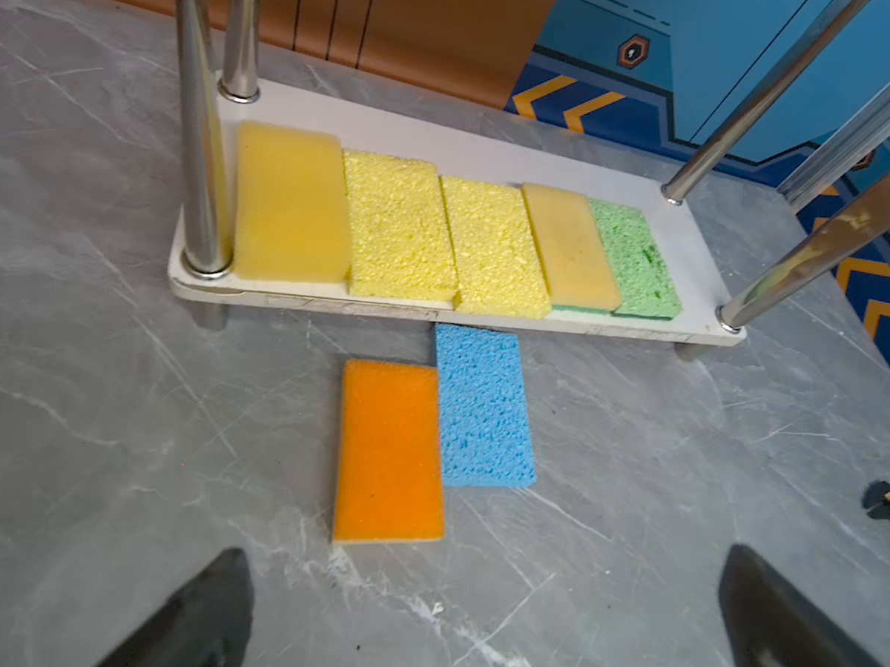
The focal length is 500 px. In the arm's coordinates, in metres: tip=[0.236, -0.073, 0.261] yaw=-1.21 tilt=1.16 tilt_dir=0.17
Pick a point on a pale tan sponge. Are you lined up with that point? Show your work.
Pale tan sponge: pixel (291, 204)
Spot straight below the gripper: (304, 665)
Error right in the image ~ -0.066 m
Error up in the image ~ 0.227 m
Image right, in the arm's axes = (cos(yaw), sin(yaw)) = (cos(-1.21), sin(-1.21)) = (0.353, -0.936)
Image up, in the arm's axes = (-sin(yaw), cos(yaw)) = (0.936, 0.353)
Move = error right * image right + error up * image up = -0.066 * (0.353, -0.936) + 0.227 * (0.936, 0.353) = (0.189, 0.142) m
Goal = tip + move = (0.236, -0.073) + (0.189, 0.142) = (0.425, 0.069) m
Distance to move = sqrt(0.189**2 + 0.142**2) = 0.236 m
Lined up (within 0.02 m)? 0.236 >= 0.02, so no
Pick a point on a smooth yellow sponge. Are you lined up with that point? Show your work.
Smooth yellow sponge: pixel (578, 273)
Spot straight below the gripper: (304, 665)
Error right in the image ~ 0.157 m
Error up in the image ~ 0.247 m
Image right, in the arm's axes = (cos(yaw), sin(yaw)) = (cos(-1.21), sin(-1.21)) = (0.353, -0.936)
Image up, in the arm's axes = (-sin(yaw), cos(yaw)) = (0.936, 0.353)
Move = error right * image right + error up * image up = 0.157 * (0.353, -0.936) + 0.247 * (0.936, 0.353) = (0.287, -0.060) m
Goal = tip + move = (0.236, -0.073) + (0.287, -0.060) = (0.523, -0.133) m
Distance to move = sqrt(0.287**2 + (-0.060)**2) = 0.293 m
Lined up (within 0.02 m)? 0.293 >= 0.02, so no
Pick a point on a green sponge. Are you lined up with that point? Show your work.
Green sponge: pixel (637, 264)
Spot straight below the gripper: (304, 665)
Error right in the image ~ 0.225 m
Error up in the image ~ 0.279 m
Image right, in the arm's axes = (cos(yaw), sin(yaw)) = (cos(-1.21), sin(-1.21)) = (0.353, -0.936)
Image up, in the arm's axes = (-sin(yaw), cos(yaw)) = (0.936, 0.353)
Move = error right * image right + error up * image up = 0.225 * (0.353, -0.936) + 0.279 * (0.936, 0.353) = (0.341, -0.112) m
Goal = tip + move = (0.236, -0.073) + (0.341, -0.112) = (0.577, -0.185) m
Distance to move = sqrt(0.341**2 + (-0.112)**2) = 0.359 m
Lined up (within 0.02 m)? 0.359 >= 0.02, so no
